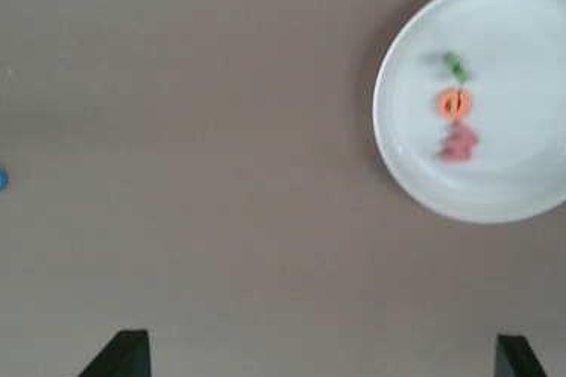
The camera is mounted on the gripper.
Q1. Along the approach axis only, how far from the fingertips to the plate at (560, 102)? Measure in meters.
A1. The plate at (560, 102) is 0.313 meters ahead.

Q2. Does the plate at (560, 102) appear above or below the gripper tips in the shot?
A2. The plate at (560, 102) appears above the gripper tips in the shot.

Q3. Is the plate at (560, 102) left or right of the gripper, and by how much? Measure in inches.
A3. Estimate: 6.7 inches to the right.

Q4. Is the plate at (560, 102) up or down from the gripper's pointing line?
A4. It's up in the gripper's frame.

